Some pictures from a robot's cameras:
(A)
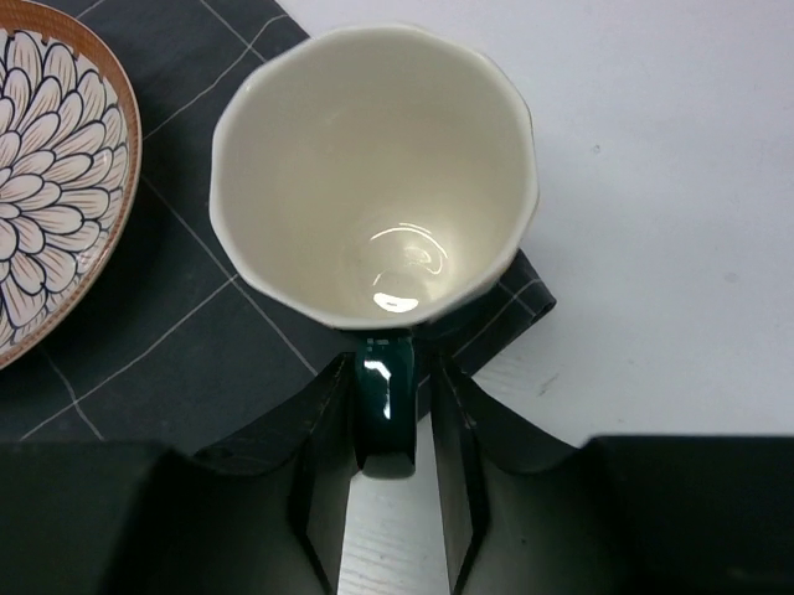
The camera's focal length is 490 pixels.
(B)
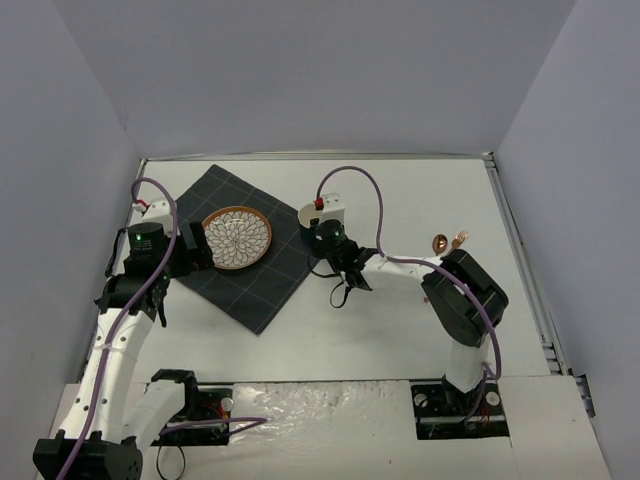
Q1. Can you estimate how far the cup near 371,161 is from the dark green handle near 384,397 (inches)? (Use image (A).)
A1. 2.8

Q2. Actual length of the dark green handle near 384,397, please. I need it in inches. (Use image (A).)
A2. 1.4

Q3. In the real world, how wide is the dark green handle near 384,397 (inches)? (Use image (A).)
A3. 0.6

